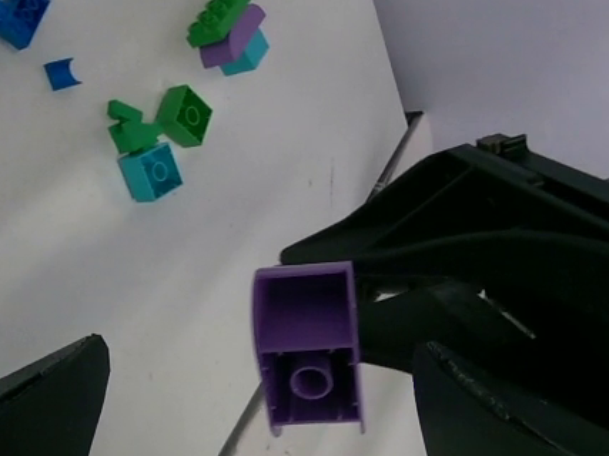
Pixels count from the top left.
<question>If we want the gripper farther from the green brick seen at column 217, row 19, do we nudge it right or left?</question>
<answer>Right</answer>
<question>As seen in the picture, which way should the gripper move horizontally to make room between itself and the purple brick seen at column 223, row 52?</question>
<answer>Right</answer>
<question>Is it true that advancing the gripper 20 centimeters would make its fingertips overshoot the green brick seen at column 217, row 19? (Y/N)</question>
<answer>N</answer>
